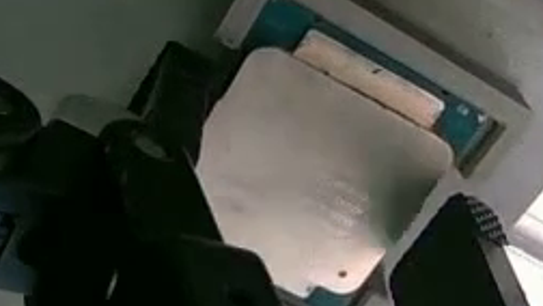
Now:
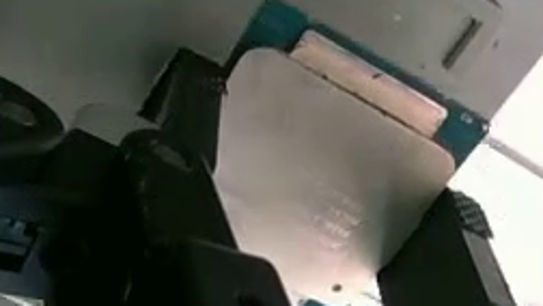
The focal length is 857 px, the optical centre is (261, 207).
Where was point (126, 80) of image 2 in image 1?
hidden
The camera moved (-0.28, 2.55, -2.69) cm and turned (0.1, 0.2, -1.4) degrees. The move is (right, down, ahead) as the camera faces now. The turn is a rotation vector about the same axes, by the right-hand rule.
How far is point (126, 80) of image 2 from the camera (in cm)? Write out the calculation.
Match in image 1: hidden, so can't triangulate
Estimated depth ≈ 20.3 cm
